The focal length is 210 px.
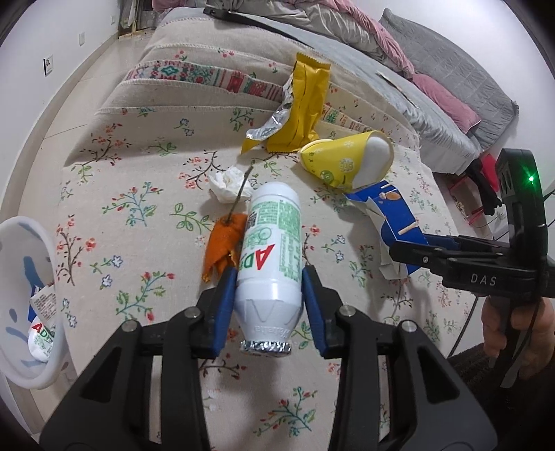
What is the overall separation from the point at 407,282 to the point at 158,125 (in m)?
0.319

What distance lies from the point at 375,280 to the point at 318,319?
14.7 cm

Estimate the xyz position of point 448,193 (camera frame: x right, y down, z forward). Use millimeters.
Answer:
(1314, -182, 1150)

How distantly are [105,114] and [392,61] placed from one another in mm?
1530

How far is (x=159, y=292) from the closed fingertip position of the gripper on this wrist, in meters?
0.080

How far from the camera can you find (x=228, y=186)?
0.175 metres

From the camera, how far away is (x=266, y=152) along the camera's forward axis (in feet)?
0.772

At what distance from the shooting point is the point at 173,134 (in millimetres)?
187

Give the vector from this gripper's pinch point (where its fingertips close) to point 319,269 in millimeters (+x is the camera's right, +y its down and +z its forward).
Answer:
(44, 10, 51)

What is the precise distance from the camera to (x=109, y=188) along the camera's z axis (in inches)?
6.07

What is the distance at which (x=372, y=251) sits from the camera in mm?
211

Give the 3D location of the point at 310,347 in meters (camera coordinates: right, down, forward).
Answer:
(0.033, 0.101, 0.143)

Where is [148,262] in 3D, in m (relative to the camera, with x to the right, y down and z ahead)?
(-0.090, 0.033, 0.140)

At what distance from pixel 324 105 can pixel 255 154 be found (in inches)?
4.65

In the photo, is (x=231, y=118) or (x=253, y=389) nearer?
(x=253, y=389)

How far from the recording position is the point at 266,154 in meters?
0.234

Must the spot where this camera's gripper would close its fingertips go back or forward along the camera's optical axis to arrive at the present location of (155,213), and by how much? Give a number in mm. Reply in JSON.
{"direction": "forward", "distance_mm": 31}

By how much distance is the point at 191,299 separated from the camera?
13.8cm

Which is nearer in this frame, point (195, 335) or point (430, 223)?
point (195, 335)

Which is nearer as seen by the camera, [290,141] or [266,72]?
[266,72]

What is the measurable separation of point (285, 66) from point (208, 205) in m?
0.177

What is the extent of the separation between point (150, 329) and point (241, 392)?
0.093 metres

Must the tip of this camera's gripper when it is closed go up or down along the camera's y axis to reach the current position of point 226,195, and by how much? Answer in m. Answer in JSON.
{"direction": "up", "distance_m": 0.054}

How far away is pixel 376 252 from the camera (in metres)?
0.212

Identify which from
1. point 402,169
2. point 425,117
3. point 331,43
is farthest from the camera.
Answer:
point 331,43

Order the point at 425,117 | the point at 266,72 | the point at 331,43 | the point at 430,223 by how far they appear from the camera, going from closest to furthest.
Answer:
the point at 266,72
the point at 430,223
the point at 425,117
the point at 331,43

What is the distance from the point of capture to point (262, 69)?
18.5cm
